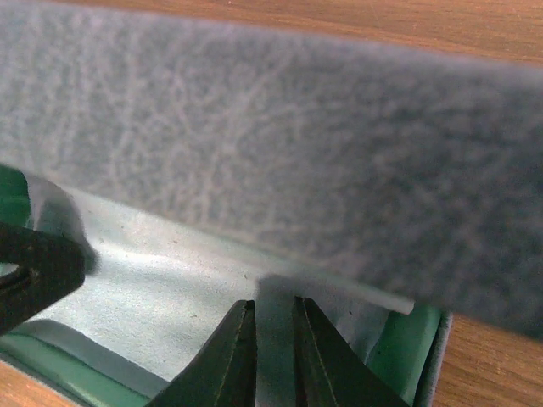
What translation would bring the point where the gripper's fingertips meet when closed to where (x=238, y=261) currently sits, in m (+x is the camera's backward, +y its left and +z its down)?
(-0.003, 0.011, -0.016)

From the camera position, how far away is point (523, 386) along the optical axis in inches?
3.28

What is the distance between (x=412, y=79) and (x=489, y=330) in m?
0.092

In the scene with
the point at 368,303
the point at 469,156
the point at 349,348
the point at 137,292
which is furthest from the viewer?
the point at 137,292

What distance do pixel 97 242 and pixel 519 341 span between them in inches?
5.21

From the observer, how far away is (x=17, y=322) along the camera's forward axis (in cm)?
9.5

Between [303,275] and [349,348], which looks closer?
[349,348]

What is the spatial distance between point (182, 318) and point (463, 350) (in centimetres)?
8.1

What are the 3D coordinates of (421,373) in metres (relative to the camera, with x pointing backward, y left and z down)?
(-0.075, -0.034, 0.039)

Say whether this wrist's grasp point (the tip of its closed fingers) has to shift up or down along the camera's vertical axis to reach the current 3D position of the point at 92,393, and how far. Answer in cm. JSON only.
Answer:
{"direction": "down", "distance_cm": 2.7}

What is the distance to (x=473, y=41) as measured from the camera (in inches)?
4.03

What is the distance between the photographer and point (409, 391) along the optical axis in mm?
75

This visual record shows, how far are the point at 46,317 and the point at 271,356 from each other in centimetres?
8.7

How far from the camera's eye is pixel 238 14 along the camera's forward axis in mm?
126

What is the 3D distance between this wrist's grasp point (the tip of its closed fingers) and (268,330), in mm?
4

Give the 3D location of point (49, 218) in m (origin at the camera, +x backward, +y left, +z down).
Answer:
(-0.125, 0.085, 0.005)

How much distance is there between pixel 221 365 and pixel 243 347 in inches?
0.59

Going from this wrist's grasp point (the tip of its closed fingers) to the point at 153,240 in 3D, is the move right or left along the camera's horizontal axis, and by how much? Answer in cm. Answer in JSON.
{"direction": "left", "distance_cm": 4.0}

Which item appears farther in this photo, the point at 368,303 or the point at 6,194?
the point at 6,194

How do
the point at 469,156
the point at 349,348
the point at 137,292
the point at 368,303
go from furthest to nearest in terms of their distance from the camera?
the point at 137,292 > the point at 368,303 > the point at 349,348 > the point at 469,156

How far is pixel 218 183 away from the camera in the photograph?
0.078 feet

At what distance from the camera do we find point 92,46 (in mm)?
28

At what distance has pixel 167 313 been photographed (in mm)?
106

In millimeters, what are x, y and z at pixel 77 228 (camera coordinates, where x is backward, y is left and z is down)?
(-120, 71, 9)

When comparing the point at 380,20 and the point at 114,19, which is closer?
the point at 114,19

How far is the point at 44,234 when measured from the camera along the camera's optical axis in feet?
0.339
